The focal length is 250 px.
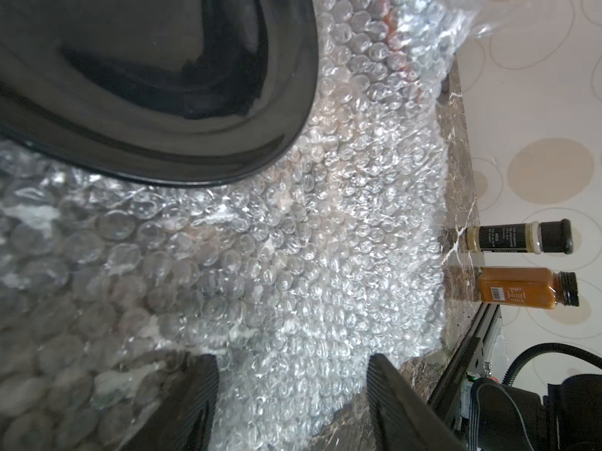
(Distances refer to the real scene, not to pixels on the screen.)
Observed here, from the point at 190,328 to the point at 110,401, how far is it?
0.03 m

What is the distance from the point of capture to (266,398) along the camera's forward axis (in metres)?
0.11

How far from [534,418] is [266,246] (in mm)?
304

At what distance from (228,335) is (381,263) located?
0.430 feet

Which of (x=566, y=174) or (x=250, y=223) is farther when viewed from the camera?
(x=566, y=174)

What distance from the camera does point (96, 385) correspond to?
0.234 ft

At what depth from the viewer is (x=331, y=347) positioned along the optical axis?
0.15m

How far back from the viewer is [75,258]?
70 millimetres

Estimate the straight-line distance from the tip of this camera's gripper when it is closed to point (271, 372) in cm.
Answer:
2.7

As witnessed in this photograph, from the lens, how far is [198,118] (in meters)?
0.10

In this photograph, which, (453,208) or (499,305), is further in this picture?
(499,305)

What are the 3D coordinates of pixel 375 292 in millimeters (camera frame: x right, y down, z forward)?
(54, 46, 186)

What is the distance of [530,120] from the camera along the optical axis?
461mm

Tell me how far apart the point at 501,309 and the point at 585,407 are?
1.132 feet

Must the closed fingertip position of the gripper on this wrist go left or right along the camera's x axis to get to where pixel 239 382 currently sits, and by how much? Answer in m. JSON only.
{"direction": "left", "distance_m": 0.021}

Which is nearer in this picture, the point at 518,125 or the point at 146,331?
the point at 146,331

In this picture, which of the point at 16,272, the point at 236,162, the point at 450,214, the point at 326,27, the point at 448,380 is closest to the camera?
the point at 16,272

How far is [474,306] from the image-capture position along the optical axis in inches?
15.37

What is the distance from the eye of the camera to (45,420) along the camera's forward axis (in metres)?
0.06

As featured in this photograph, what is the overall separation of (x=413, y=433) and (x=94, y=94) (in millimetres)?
125

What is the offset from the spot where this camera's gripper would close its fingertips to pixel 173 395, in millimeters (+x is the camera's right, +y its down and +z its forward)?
(-32, -4, -24)

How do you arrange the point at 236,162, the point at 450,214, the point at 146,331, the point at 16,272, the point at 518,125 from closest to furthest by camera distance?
the point at 16,272 < the point at 146,331 < the point at 236,162 < the point at 450,214 < the point at 518,125

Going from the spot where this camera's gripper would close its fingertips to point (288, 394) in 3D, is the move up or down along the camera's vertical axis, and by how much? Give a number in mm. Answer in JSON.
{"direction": "down", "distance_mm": 27}

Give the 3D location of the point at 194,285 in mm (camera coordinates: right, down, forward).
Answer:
(-41, 21, 94)

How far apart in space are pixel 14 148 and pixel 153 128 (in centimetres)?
3.6

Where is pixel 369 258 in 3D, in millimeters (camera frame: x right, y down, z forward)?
(49, 22, 185)

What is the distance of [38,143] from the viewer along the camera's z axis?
0.06m
